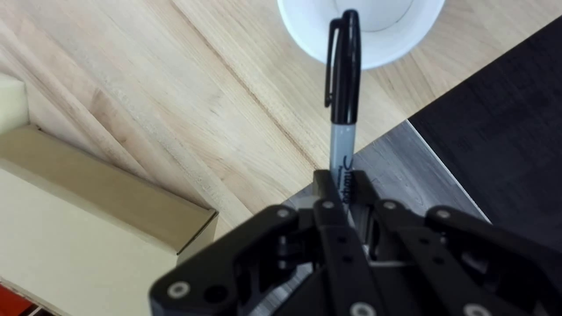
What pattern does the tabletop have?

The tabletop has a light wood-grain pattern.

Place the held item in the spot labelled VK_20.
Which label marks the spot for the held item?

VK_20

Range to the spot at x=428, y=91? (in cm) Just the number.

27.5

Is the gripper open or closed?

The gripper is closed around a marker.

Guess how far the marker at x=345, y=109 is from the lens. (in cm) Just the number.

14.8

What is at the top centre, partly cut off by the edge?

A round white container

